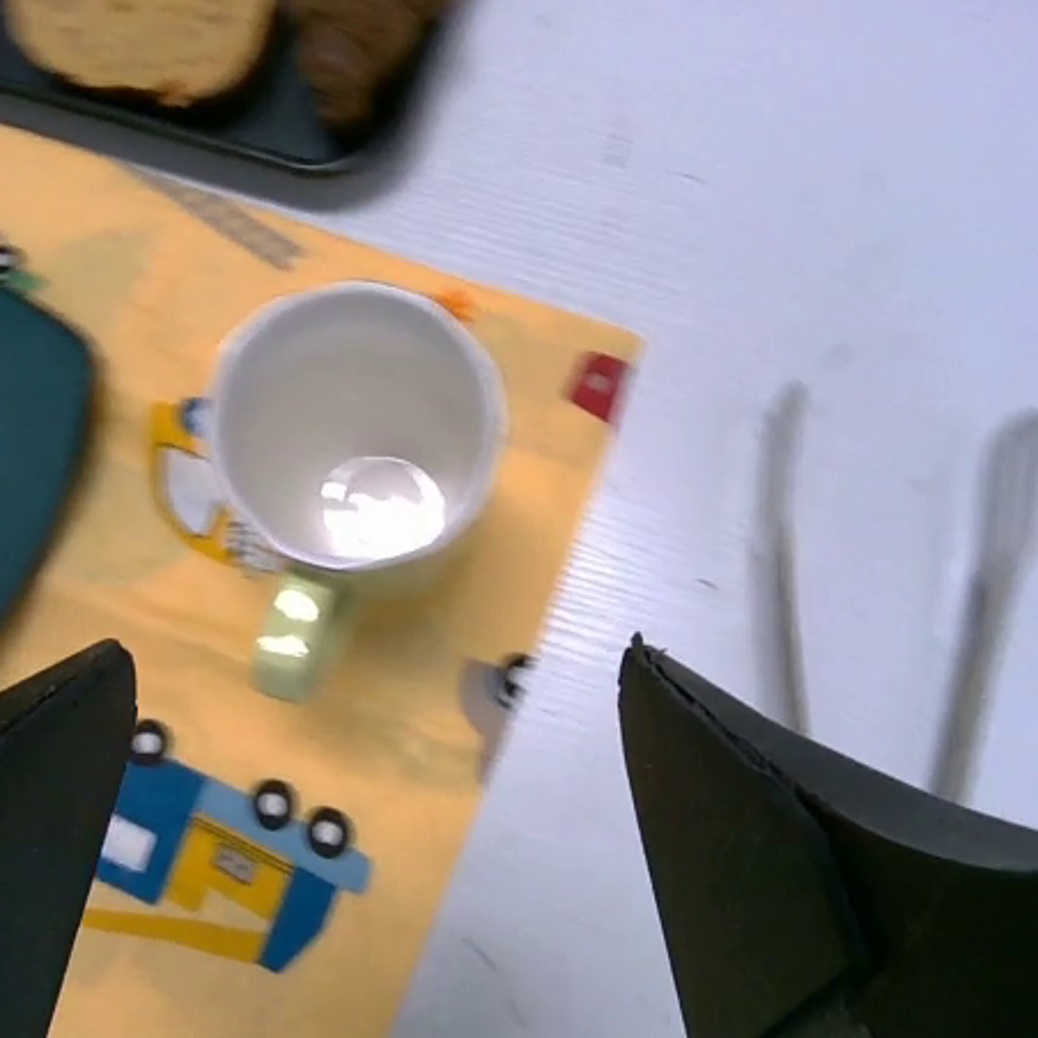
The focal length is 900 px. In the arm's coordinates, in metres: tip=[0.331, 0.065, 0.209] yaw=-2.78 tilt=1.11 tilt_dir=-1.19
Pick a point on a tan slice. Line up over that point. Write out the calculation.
Tan slice: at (180, 51)
Going straight down, the gripper lands at: (419, 721)
Offset right in the picture ~ -0.100 m
Offset up in the picture ~ 0.271 m
Picture right, in the arm's axes = (cos(yaw), sin(yaw)) = (cos(-2.78), sin(-2.78)) = (-0.935, -0.354)
Picture up, in the arm's axes = (-sin(yaw), cos(yaw)) = (0.354, -0.935)
Move = offset right * picture right + offset up * picture up = -0.100 * (-0.935, -0.354) + 0.271 * (0.354, -0.935) = (0.189, -0.218) m
Goal = tip + move = (0.331, 0.065) + (0.189, -0.218) = (0.520, -0.153) m
Length of the move = sqrt(0.189**2 + (-0.218)**2) = 0.289 m
Already lined up (within 0.02 m)? 0.289 >= 0.02, so no
